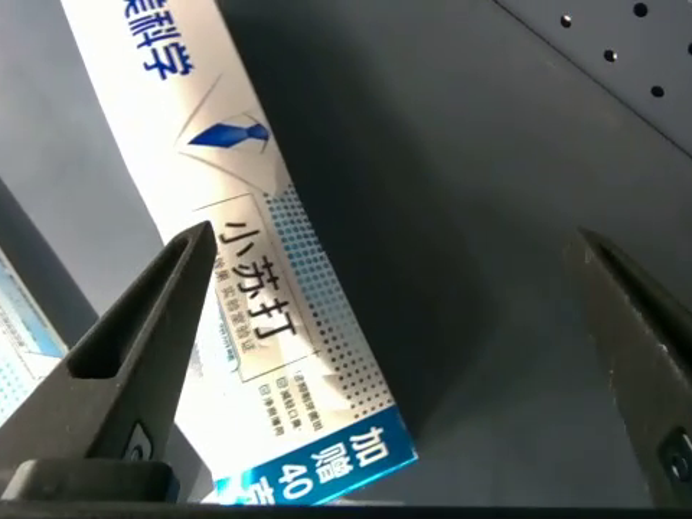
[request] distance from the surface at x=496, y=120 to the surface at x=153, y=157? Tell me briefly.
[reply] About 14.0 cm apart.
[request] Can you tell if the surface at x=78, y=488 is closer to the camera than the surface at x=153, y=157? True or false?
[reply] True.
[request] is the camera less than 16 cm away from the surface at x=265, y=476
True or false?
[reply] True.
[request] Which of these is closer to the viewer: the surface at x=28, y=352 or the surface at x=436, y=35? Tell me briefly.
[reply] Going with the surface at x=28, y=352.
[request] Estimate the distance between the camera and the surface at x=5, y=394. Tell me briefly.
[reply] 14.4 cm, roughly.
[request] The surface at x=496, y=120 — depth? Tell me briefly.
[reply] I'd say 20.5 cm.
